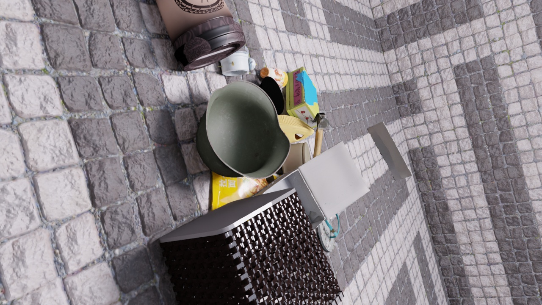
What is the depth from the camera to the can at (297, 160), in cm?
122.9
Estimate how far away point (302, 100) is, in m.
1.33
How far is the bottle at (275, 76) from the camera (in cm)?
127.1
